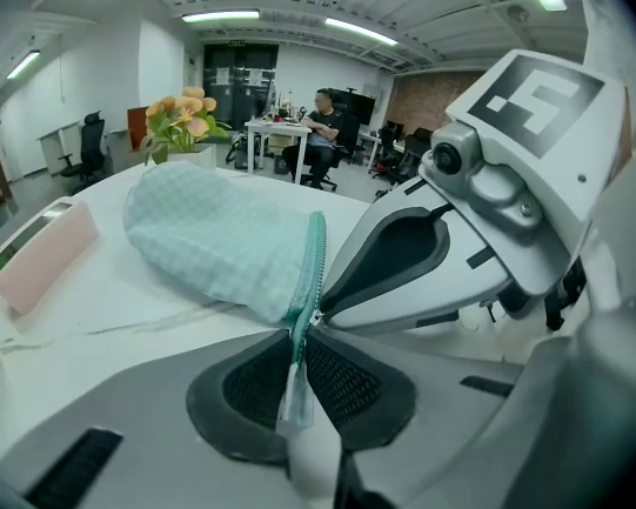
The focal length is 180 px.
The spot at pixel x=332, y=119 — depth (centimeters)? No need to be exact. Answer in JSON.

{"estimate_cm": 168}

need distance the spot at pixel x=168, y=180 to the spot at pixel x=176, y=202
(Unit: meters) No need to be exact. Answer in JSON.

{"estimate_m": 0.02}

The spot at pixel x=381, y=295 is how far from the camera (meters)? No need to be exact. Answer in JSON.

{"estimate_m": 0.09}

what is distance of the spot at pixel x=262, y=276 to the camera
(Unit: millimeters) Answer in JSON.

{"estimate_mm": 117}

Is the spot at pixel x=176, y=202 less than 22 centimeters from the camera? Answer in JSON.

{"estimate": true}

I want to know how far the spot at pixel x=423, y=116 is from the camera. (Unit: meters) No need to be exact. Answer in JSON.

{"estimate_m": 2.69}

